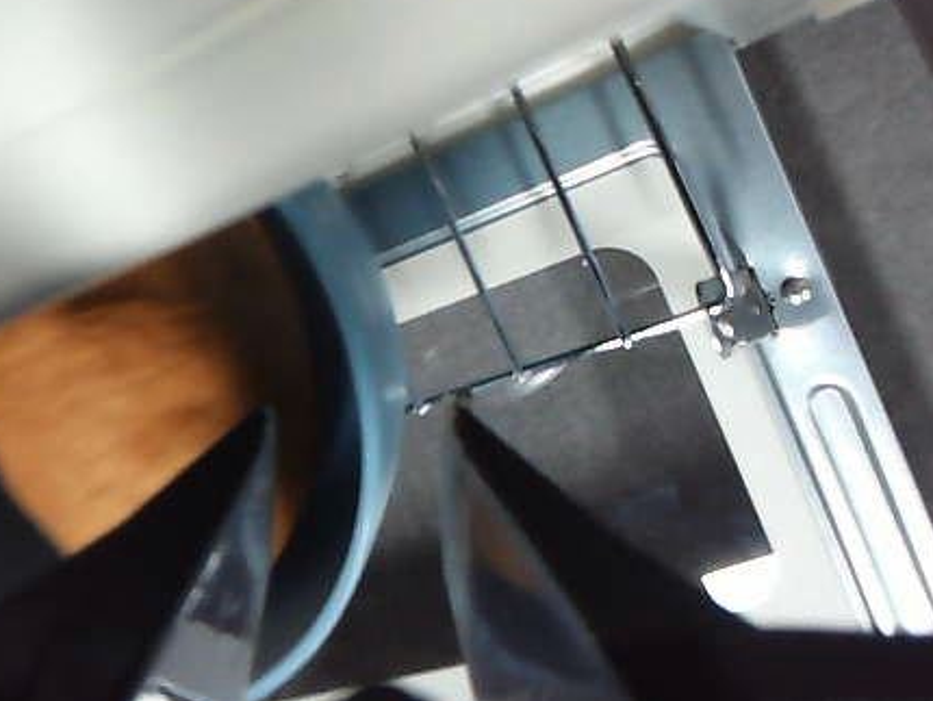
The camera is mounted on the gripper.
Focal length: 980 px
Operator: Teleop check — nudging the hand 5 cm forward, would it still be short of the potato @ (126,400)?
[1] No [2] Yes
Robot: 1
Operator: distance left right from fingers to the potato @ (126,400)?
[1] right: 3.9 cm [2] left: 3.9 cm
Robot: 2
